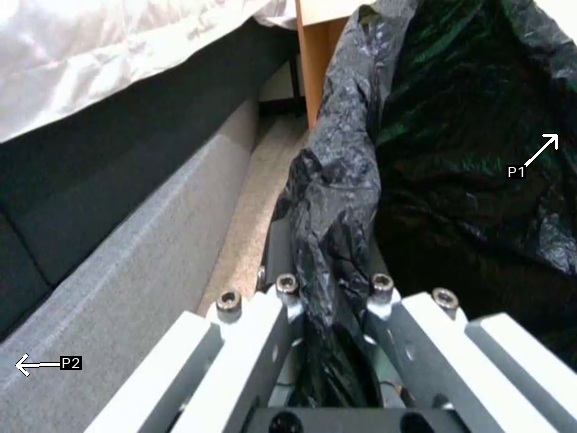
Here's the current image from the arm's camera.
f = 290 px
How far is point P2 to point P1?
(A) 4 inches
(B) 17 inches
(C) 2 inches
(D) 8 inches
B
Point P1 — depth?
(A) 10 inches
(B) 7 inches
B
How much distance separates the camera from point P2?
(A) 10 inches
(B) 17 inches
A
